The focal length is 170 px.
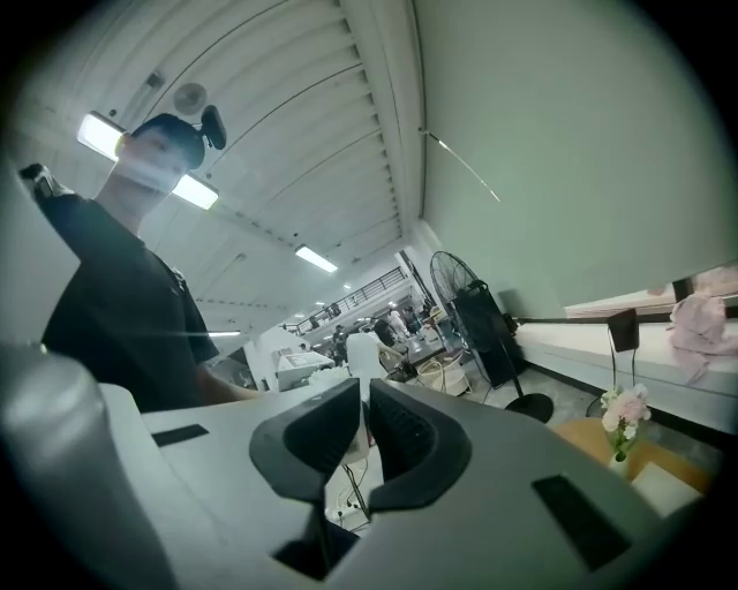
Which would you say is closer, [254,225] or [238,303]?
[254,225]

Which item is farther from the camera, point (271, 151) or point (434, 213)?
point (434, 213)

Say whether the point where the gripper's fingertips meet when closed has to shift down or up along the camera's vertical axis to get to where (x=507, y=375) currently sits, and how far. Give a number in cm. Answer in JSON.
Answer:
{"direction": "down", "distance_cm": 78.7}

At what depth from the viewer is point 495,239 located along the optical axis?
142.6 cm

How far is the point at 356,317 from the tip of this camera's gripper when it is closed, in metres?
5.692

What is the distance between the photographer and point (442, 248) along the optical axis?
9.288 feet

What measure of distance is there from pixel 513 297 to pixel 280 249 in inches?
121.79

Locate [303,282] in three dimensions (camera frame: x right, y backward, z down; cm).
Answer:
(-143.5, -374.5, -23.0)

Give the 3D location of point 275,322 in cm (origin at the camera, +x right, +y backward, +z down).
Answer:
(-255.4, -441.2, 79.4)

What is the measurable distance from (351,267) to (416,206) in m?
2.116

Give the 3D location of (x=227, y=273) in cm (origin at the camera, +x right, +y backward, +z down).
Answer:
(-219.2, -228.0, -30.5)

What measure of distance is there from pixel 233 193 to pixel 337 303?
4746 millimetres

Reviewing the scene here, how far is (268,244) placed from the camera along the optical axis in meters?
2.210

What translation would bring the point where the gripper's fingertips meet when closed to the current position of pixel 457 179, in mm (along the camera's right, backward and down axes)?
(903, -1350, -1203)

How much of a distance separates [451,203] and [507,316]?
147.4 centimetres

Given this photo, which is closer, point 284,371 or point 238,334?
point 284,371

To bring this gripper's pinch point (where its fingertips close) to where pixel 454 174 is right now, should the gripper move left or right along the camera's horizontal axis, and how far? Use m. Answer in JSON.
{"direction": "right", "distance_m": 0.877}

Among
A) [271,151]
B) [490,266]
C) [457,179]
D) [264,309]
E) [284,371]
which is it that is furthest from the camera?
[264,309]

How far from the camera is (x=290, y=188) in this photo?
5.527 feet

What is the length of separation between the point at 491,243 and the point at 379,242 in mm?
2590

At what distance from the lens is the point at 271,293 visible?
11.362 feet

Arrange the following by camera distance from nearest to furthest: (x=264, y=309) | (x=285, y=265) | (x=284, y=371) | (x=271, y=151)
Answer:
(x=284, y=371) < (x=271, y=151) < (x=285, y=265) < (x=264, y=309)

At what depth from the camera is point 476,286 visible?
107.0 cm

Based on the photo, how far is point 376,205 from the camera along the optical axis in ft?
8.742

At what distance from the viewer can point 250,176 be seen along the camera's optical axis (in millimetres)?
1320

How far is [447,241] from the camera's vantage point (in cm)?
251.2

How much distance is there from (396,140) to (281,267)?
8.540 feet
